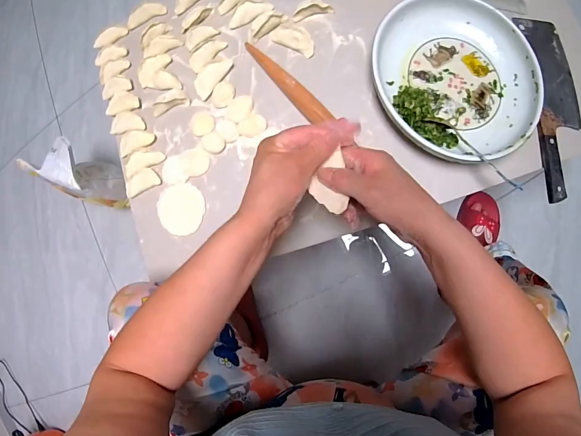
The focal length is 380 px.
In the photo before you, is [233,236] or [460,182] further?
[460,182]

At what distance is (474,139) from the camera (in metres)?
0.461

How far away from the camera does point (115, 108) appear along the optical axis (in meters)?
0.558

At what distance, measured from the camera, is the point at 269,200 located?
339 millimetres

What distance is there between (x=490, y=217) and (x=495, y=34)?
428 millimetres

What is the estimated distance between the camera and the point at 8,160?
101.9 centimetres

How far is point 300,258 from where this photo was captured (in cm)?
85.5

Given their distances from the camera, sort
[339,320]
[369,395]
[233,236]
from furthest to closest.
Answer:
[339,320]
[369,395]
[233,236]

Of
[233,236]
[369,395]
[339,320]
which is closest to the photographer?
[233,236]

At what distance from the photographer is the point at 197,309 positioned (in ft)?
1.093

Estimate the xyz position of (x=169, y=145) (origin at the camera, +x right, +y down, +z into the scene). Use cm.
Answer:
(-18.3, -11.2, 55.0)

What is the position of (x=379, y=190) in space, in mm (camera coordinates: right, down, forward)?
(78, -23, 326)

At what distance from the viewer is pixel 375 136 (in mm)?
504

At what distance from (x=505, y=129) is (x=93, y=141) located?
1.003 metres

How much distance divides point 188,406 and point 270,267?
1.577 feet

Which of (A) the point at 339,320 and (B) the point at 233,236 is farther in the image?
(A) the point at 339,320

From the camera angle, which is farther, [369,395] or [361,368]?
[361,368]

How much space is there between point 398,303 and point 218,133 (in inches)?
21.83

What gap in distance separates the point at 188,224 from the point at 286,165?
254 millimetres

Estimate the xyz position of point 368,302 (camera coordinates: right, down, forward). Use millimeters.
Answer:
(177, 189, 825)

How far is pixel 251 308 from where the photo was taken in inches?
32.38

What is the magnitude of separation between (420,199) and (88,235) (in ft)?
3.021

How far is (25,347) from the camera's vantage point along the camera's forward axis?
1017 millimetres
